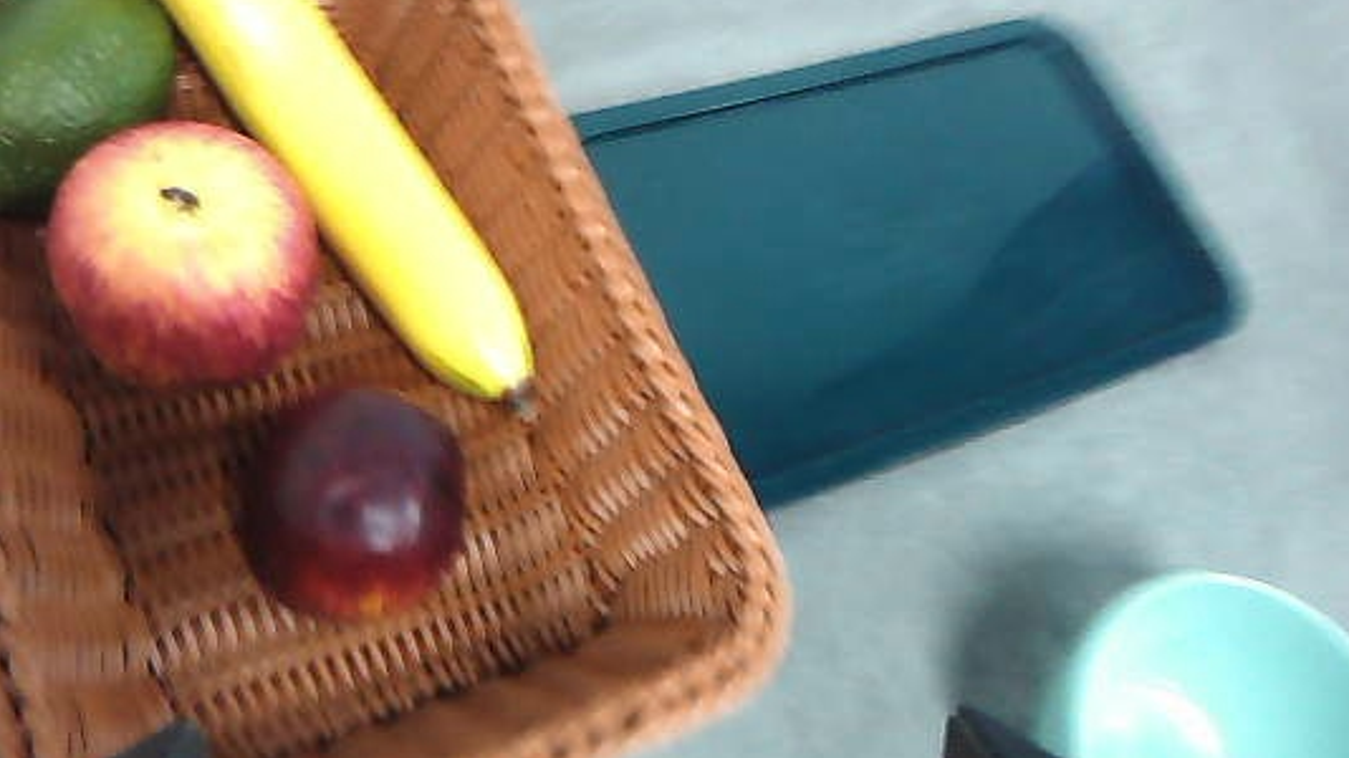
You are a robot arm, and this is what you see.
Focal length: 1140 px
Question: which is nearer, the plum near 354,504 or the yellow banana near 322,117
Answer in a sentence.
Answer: In the depth comparison of the plum near 354,504 and the yellow banana near 322,117, the closer one is the plum.

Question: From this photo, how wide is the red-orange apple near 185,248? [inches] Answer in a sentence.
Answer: From the image, the width of the red-orange apple near 185,248 is estimated at 2.7 inches.

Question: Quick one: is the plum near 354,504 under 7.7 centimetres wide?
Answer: Yes.

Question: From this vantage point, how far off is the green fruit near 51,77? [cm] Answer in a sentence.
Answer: Relative to the camera, the green fruit near 51,77 sits at a depth of 31.3 centimetres.

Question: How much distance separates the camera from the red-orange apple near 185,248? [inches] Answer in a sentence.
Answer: Relative to the camera, the red-orange apple near 185,248 sits at a depth of 11.4 inches.

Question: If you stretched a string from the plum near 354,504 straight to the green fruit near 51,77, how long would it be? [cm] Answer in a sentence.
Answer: The vector from the plum near 354,504 to the green fruit near 51,77 has a length of 14.7 centimetres.

